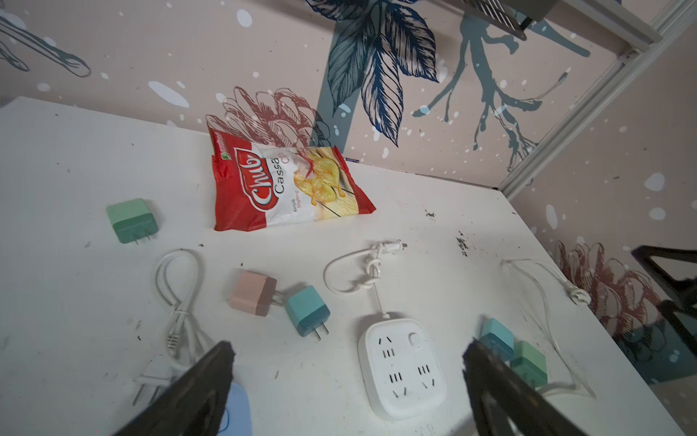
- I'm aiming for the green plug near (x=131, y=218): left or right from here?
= left
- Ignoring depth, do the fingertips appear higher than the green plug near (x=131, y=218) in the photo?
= no
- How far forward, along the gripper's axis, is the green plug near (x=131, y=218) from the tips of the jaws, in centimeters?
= 22
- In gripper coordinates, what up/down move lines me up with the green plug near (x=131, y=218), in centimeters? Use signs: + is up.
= -6
